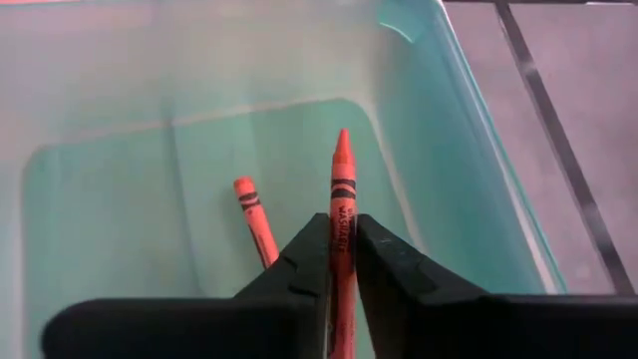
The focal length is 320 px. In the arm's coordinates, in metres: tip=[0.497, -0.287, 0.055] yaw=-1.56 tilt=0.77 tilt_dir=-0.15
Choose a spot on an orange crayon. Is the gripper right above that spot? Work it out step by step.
Orange crayon: pixel (341, 215)
Spot straight below the gripper: (323, 253)
Error right in the image: about -0.006 m (as if seen from straight overhead; perspective puts the point's pixel right of the landing spot)
Error up in the image: about 0.002 m
Image right, in the arm's axes = (cos(yaw), sin(yaw)) = (cos(-1.56), sin(-1.56)) = (0.011, -1.000)
Image up, in the arm's axes = (-sin(yaw), cos(yaw)) = (1.000, 0.011)
Move = error right * image right + error up * image up = -0.006 * (0.011, -1.000) + 0.002 * (1.000, 0.011) = (0.002, 0.006) m
Goal = tip + move = (0.497, -0.287) + (0.002, 0.006) = (0.499, -0.281) m
Length of the move = sqrt(0.002^2 + 0.006^2) = 0.006 m
Lined up (within 0.02 m)? 0.006 < 0.02, so yes
